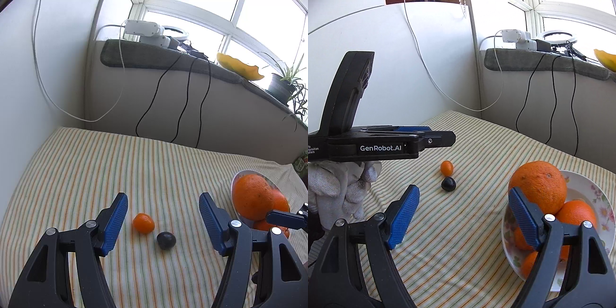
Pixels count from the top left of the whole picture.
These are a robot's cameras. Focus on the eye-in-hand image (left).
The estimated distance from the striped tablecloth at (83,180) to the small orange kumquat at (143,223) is 113 mm.
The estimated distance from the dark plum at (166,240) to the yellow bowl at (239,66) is 511 mm.
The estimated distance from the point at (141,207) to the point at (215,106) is 392 mm.
